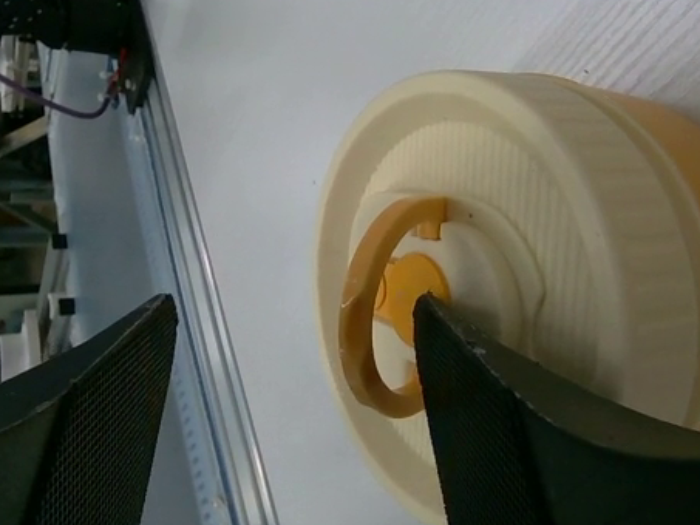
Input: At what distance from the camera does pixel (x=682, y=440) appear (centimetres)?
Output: 7.5 cm.
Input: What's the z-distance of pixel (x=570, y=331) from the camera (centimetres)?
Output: 12.2 cm.
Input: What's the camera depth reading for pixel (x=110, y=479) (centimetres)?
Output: 10.2 cm.
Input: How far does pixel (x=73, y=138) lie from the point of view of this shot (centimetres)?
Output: 91.8 cm.
